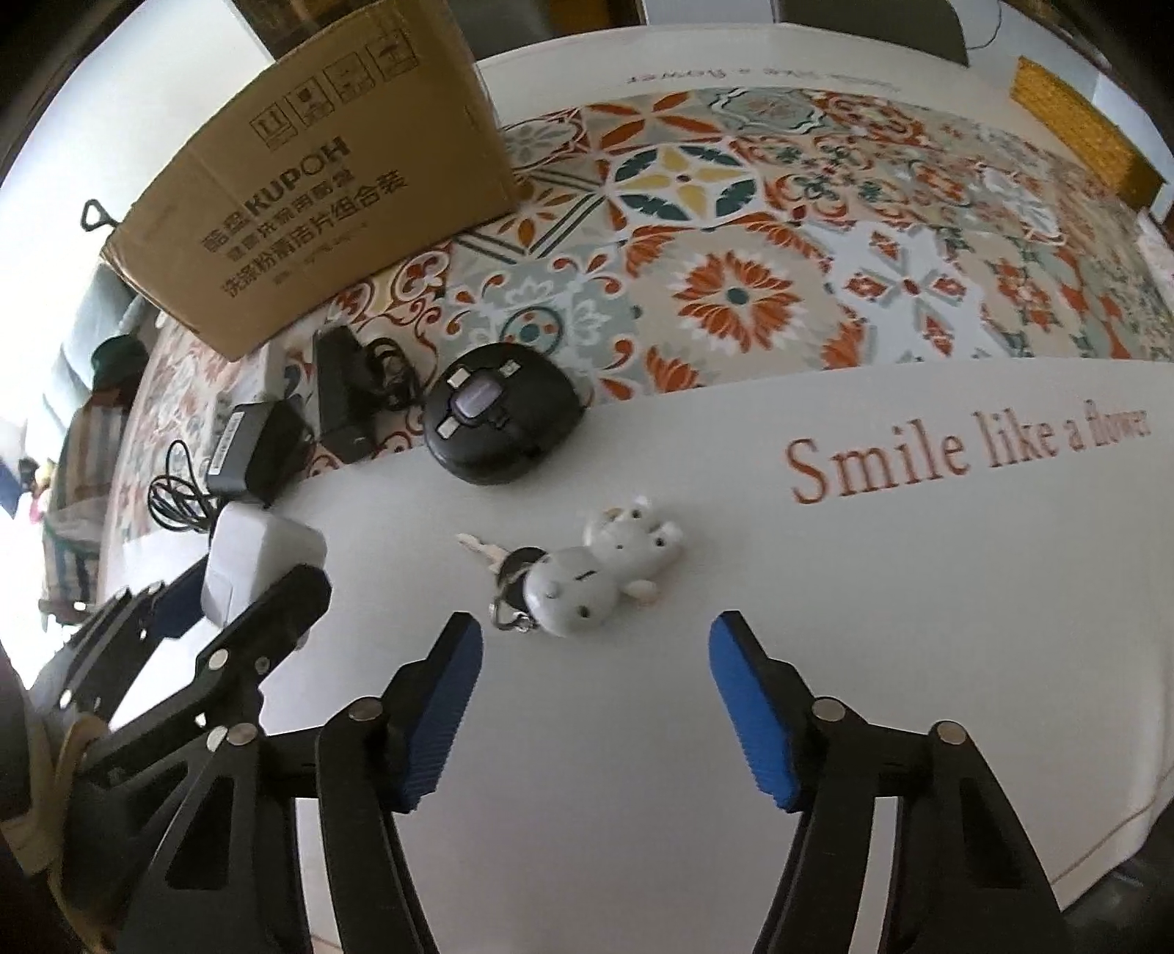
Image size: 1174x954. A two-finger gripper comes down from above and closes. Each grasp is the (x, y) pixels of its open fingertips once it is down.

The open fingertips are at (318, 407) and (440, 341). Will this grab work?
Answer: Yes

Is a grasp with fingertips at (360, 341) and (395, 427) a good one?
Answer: No

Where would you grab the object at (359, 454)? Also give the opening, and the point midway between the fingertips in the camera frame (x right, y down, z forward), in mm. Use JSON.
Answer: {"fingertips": [[314, 422], [450, 341]], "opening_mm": 83, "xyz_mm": [-103, -58, 192]}

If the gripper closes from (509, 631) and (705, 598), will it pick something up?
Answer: No

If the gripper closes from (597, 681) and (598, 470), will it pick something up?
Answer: Yes

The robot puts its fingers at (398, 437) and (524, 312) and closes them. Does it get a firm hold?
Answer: No

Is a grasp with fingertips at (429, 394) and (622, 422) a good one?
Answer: Yes

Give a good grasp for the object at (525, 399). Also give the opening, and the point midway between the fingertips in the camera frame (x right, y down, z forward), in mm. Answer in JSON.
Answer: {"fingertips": [[431, 489], [580, 358]], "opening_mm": 77, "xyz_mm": [-34, -32, 169]}

